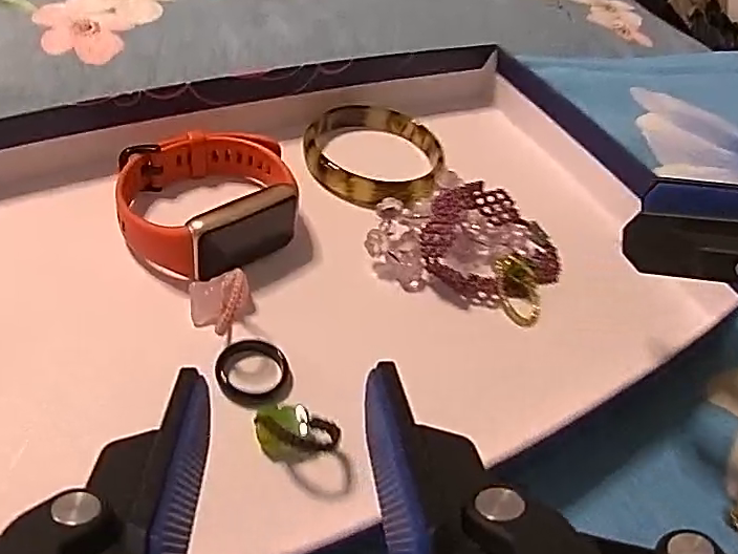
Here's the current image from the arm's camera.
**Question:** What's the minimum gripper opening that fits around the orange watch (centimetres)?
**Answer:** 6.2 cm

